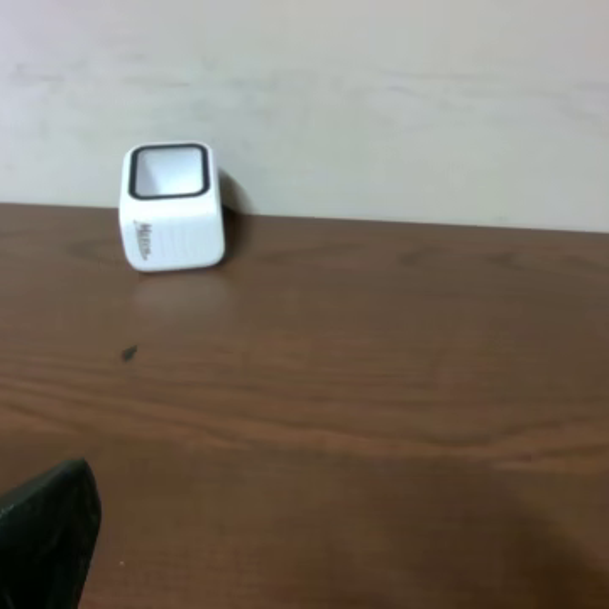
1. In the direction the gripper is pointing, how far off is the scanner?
38.6 centimeters.
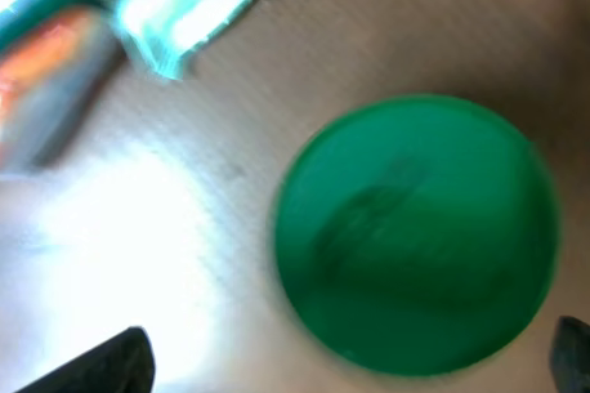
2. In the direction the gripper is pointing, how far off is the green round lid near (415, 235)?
2.0 centimeters.
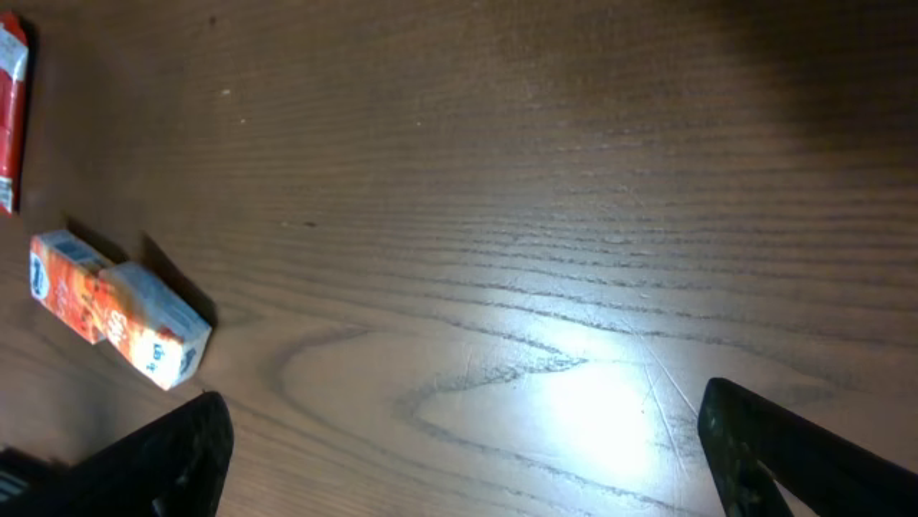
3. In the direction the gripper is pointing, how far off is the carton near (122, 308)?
17.1 centimeters.
